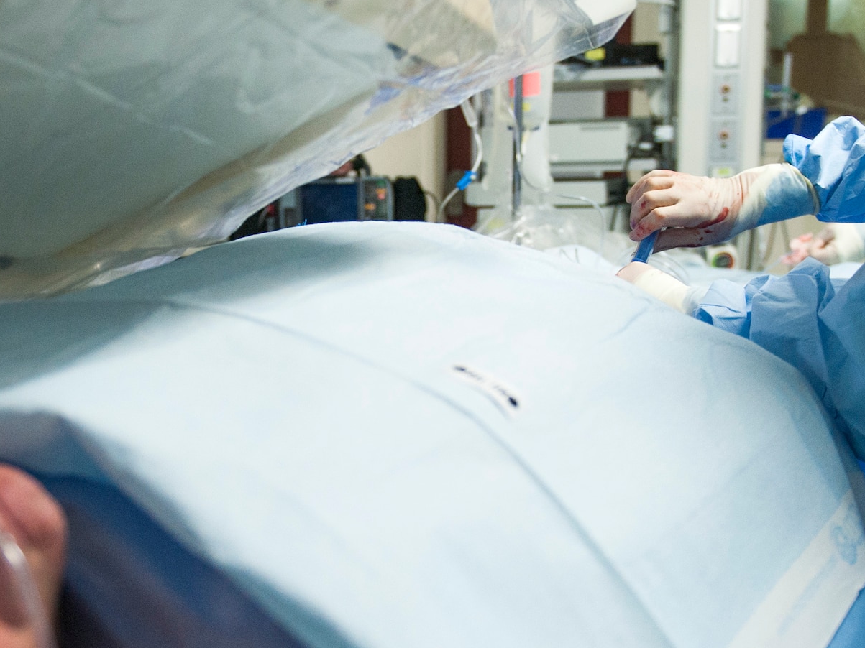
(1) Is the latex glove near (715, 205) nearer the camera than the white equipment tower near (721, 55) is? Write 1 for yes and 0 for no.
Solution: 1
(2) Estimate the distance from the camera to the spot at pixel (493, 431). In cm, please. Reply in plain English.
Solution: The spot at pixel (493, 431) appears at a camera distance of 85.7 centimetres.
(3) The spot at pixel (273, 504) — depth? In cm, please. Reply in plain English.
Solution: In camera coordinates, the spot at pixel (273, 504) has a depth of 75.6 centimetres.
(4) So how far away from us is the spot at pixel (142, 598) in this picture? In cm, please. Reply in plain English.
Solution: The z-distance from the camera to the spot at pixel (142, 598) is 78.1 centimetres.
(5) Say the depth of the spot at pixel (302, 373). In cm, please. Reply in plain English.
Solution: The estimated depth of the spot at pixel (302, 373) from the camera is 87.8 centimetres.
(6) how far is the latex glove near (715, 205) from the white equipment tower near (721, 55) in real life
In cm, please. Reply in plain English.
Solution: The Euclidean distance from the white equipment tower near (721, 55) to the latex glove near (715, 205) measures 204.3 centimetres.
